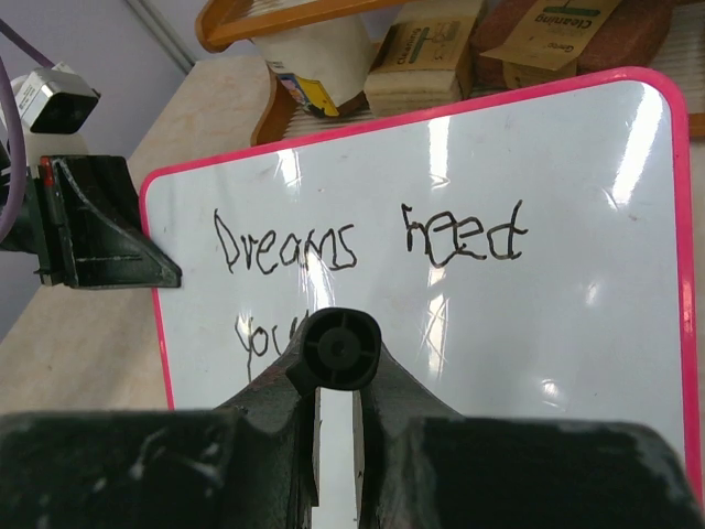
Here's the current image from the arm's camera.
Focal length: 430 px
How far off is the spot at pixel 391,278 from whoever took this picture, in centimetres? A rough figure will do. 25
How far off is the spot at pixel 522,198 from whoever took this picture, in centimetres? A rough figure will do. 22
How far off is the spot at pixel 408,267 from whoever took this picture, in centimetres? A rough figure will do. 25
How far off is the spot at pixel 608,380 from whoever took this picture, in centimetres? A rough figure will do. 21
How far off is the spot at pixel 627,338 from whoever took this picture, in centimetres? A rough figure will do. 21
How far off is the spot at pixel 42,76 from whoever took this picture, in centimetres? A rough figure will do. 30
